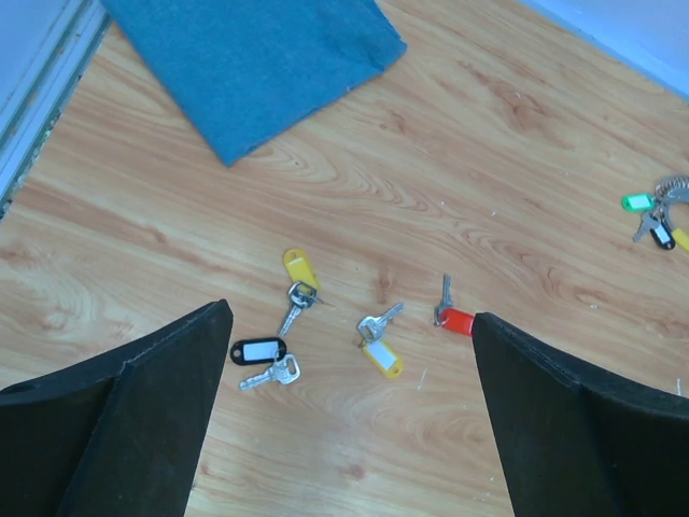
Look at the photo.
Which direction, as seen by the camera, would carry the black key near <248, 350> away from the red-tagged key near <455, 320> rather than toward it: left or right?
left

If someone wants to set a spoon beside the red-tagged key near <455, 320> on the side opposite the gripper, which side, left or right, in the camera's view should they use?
right

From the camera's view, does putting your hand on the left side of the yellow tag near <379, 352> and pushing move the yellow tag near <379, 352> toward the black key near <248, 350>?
no

